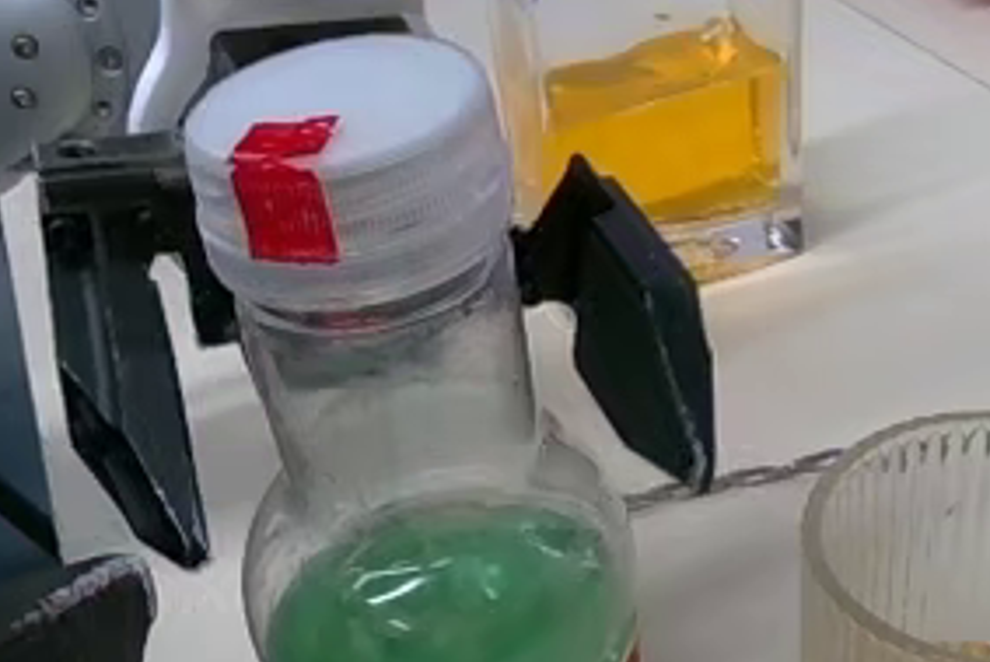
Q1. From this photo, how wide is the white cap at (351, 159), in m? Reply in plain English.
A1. The estimated width of the white cap at (351, 159) is 0.037 m.

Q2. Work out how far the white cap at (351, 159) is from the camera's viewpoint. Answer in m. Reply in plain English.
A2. The white cap at (351, 159) lies at roughly 0.152 m from the camera.

